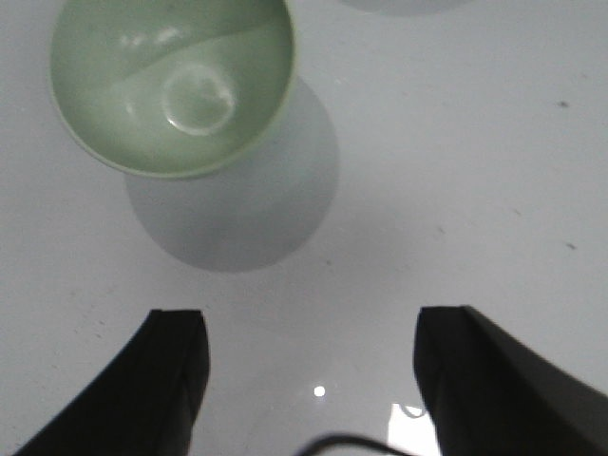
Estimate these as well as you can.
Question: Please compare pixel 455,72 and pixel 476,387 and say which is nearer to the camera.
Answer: Pixel 476,387.

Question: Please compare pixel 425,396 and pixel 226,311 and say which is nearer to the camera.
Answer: Pixel 425,396.

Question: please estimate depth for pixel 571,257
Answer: 0.27m.

